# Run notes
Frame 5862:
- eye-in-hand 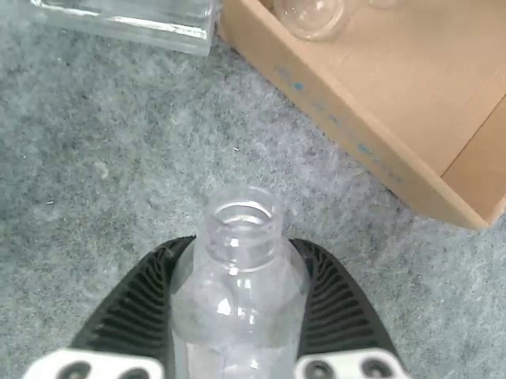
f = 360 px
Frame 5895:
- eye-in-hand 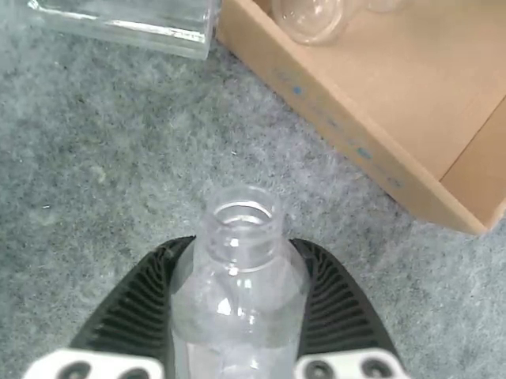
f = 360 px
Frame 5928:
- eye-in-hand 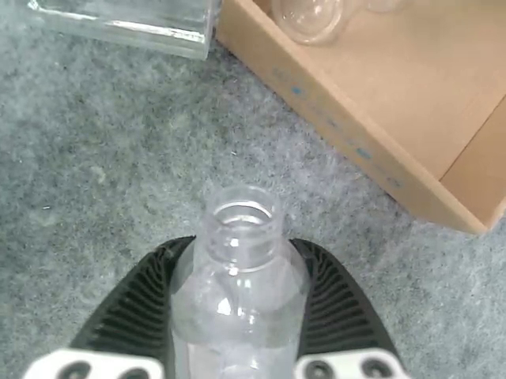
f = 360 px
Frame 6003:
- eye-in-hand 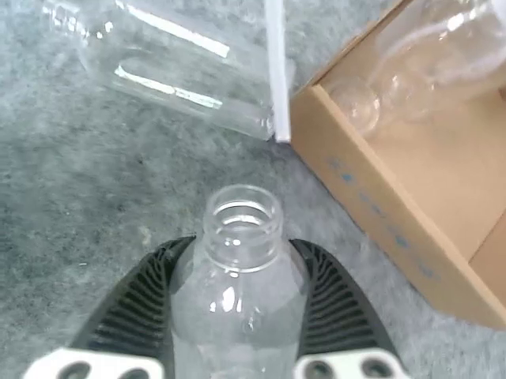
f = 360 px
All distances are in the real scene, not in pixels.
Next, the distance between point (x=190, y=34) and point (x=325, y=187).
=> about 11.5 centimeters
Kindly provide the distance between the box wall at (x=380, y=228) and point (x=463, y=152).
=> about 9.8 centimeters
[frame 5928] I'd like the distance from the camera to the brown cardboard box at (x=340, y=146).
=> about 19.2 centimeters
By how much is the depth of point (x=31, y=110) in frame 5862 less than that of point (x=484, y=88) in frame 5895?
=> 4.4 centimeters
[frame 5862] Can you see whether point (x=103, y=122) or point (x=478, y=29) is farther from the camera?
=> point (x=478, y=29)
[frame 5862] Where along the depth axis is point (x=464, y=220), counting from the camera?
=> about 16.9 centimeters
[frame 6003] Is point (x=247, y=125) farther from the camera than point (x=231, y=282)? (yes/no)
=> yes
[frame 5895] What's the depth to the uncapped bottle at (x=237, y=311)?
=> about 10.8 centimeters
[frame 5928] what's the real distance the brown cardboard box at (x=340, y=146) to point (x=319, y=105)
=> about 3.7 centimeters
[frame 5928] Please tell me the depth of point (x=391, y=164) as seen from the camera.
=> about 16.3 centimeters
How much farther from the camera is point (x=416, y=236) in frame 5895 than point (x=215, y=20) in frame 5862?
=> 3.6 centimeters
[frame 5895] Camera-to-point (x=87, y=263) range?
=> about 18.4 centimeters
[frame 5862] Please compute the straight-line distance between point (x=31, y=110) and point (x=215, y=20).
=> about 10.2 centimeters
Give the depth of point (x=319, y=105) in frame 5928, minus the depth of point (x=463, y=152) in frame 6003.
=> -7.9 centimeters
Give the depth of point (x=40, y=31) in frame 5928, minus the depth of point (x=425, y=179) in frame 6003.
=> -5.9 centimeters
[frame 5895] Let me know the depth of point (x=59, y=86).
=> about 17.4 centimeters
